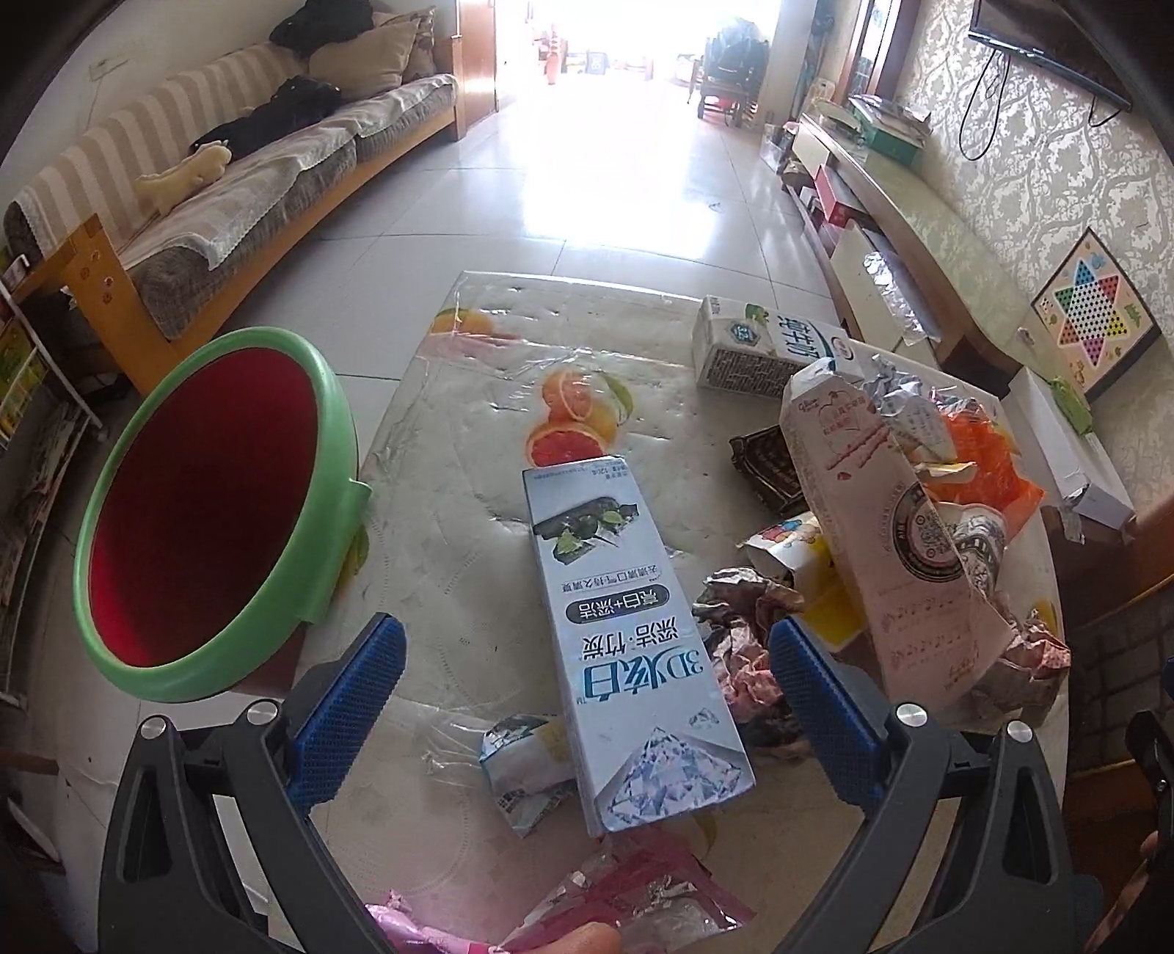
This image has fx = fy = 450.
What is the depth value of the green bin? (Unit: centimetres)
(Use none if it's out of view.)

~30 cm

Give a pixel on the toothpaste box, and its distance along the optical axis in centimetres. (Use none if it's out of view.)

(632, 646), 14 cm

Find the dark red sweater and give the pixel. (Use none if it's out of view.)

none

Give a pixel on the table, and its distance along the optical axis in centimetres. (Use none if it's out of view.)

(469, 382), 26 cm

